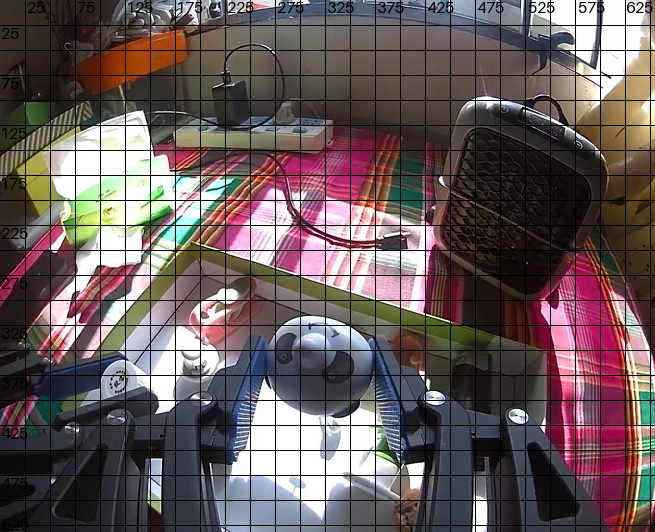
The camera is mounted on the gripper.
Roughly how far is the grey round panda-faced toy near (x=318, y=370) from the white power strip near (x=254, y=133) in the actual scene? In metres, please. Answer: 0.360 metres
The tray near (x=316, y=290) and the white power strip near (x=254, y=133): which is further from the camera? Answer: the white power strip
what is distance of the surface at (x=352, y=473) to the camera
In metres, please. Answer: 0.100 metres
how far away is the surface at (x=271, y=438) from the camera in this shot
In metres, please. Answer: 0.135 metres
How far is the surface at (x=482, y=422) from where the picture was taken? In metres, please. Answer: 0.069 metres
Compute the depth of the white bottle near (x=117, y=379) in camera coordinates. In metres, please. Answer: 0.110 metres
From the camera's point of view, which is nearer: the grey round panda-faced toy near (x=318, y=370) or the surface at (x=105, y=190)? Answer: the grey round panda-faced toy near (x=318, y=370)
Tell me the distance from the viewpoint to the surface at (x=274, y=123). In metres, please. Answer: 0.390 metres
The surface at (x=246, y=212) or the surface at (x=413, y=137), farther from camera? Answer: the surface at (x=413, y=137)
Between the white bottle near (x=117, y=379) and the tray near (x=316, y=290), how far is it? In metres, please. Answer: 0.123 metres
